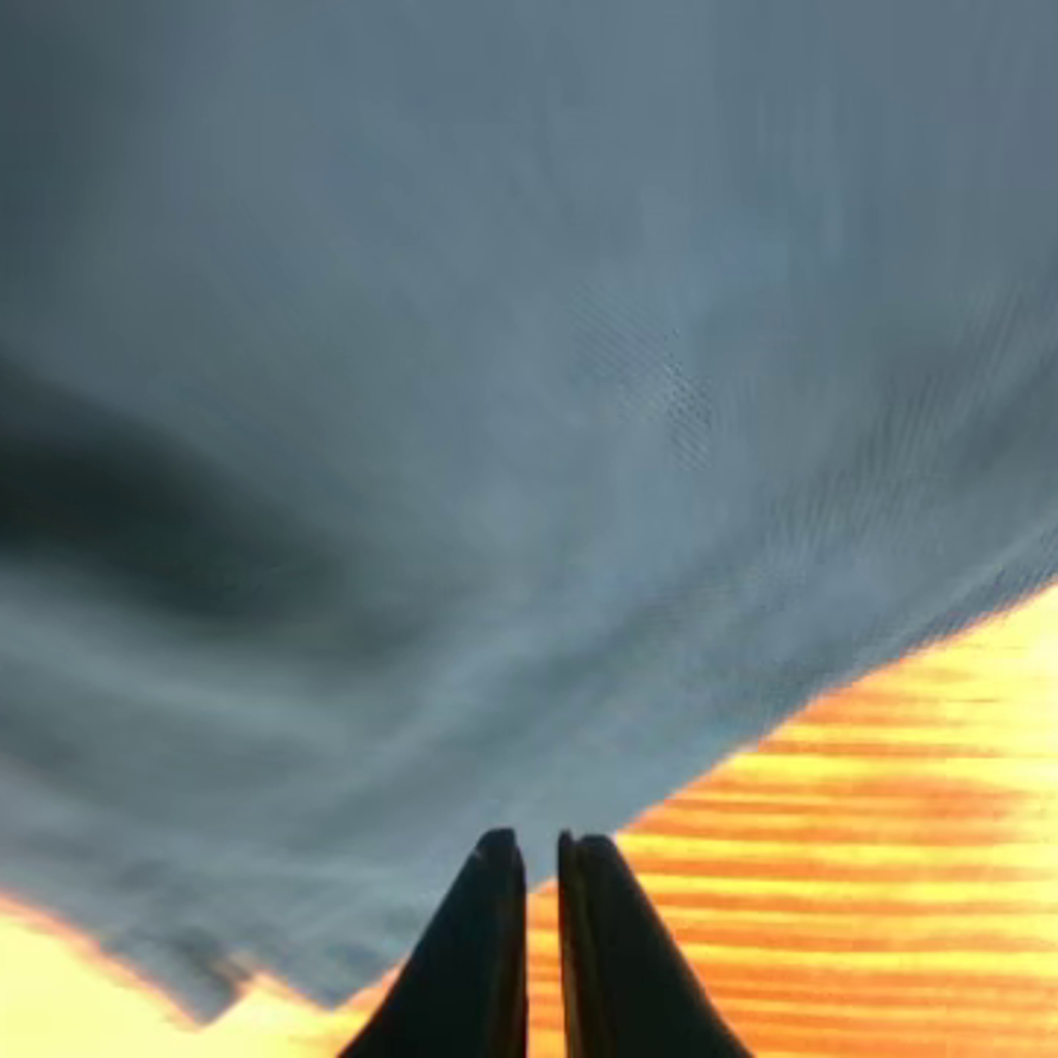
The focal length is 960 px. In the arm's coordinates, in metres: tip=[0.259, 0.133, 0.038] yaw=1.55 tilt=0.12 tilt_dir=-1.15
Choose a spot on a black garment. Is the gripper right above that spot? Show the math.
Black garment: at (345, 401)
Spot straight below the gripper: (599, 614)
Offset right in the picture ~ -0.034 m
Offset up in the picture ~ 0.031 m
Picture right, in the arm's axes = (cos(yaw), sin(yaw)) = (cos(1.55), sin(1.55)) = (0.021, 1.000)
Picture up, in the arm's axes = (-sin(yaw), cos(yaw)) = (-1.000, 0.021)
Move = offset right * picture right + offset up * picture up = -0.034 * (0.021, 1.000) + 0.031 * (-1.000, 0.021) = (-0.032, -0.033) m
Goal = tip + move = (0.259, 0.133) + (-0.032, -0.033) = (0.227, 0.100) m
Distance to move = sqrt((-0.032)**2 + (-0.033)**2) = 0.046 m
Lined up (within 0.02 m)? 0.046 >= 0.02, so no
